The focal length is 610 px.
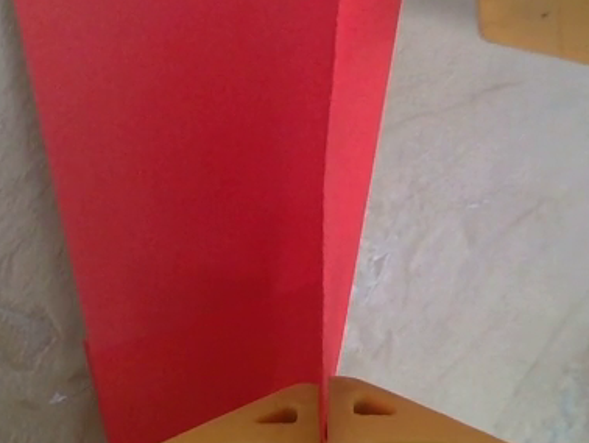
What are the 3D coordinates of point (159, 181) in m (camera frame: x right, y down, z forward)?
(-0.024, -0.007, 0.110)

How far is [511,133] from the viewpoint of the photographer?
0.657ft

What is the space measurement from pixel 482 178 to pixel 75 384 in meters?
0.133

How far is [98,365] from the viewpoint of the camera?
0.340 feet

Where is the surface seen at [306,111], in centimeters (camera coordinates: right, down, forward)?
(0.3, -2.4, 13.1)

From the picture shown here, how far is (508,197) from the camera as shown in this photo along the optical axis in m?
0.197

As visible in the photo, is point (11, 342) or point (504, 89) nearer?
point (11, 342)

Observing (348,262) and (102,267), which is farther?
(348,262)

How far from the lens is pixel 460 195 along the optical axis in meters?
0.179

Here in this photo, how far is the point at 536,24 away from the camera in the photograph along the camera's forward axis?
0.144 meters

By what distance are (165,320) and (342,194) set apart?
5.3 cm

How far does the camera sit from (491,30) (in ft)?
0.480

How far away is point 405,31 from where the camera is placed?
0.535 feet

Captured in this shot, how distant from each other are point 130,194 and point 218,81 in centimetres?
2.9

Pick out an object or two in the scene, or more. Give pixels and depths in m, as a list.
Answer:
- folded paper (198, 128): 0.115 m

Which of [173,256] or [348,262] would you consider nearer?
[173,256]

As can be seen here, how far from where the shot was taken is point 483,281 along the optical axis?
7.31 inches

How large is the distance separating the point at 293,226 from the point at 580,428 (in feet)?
0.544
